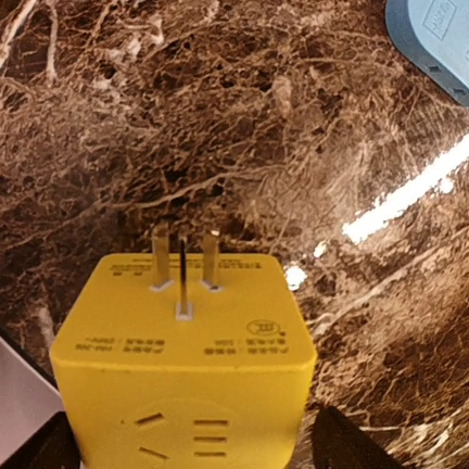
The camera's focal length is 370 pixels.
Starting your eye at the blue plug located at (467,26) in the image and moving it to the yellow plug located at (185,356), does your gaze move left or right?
Left
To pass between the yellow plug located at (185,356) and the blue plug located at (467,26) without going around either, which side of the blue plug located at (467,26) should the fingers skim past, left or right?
Left
